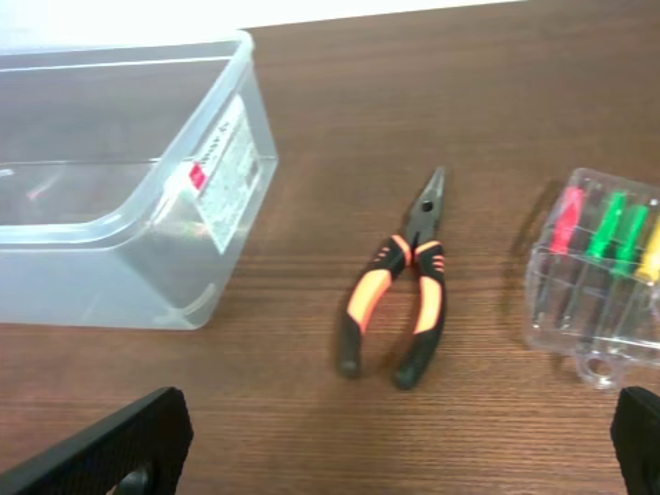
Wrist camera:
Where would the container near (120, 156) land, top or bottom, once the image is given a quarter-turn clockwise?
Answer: top
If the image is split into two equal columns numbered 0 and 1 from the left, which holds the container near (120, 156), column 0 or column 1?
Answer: column 0
